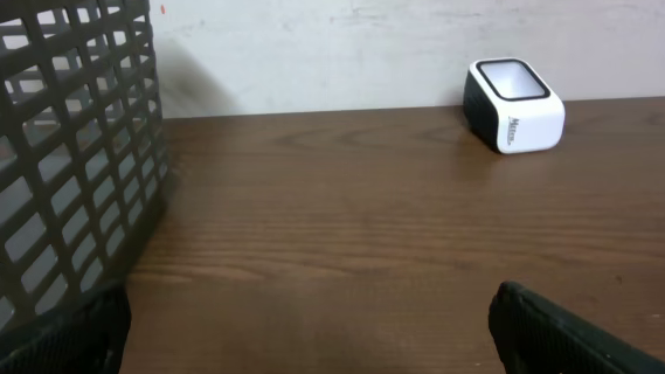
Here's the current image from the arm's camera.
**The grey plastic lattice basket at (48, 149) — how far ahead of the fingertips along the approach axis? I need it in metres. Leave out the unit.**
0.121

**Which side of the fingers is the grey plastic lattice basket on, and how far over? I need it in metres. Leave out the unit. Positive means right.**
-0.142

